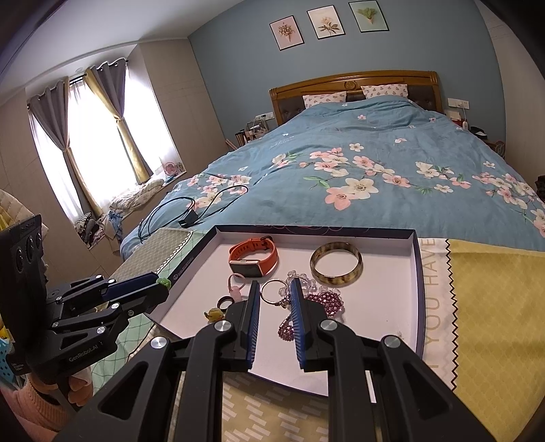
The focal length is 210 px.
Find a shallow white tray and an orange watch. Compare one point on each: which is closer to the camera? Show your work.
Shallow white tray: at (383, 301), depth: about 18.1 cm
Orange watch: at (248, 267), depth: about 25.1 cm
Compare the depths: 18.1 < 25.1
Closer to the camera: shallow white tray
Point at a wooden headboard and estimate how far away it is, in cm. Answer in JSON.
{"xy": [286, 99], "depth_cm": 190.6}
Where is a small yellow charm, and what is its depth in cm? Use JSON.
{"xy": [214, 315], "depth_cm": 21.4}
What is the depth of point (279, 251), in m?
0.29
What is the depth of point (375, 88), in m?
1.34
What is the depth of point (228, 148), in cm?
280.9
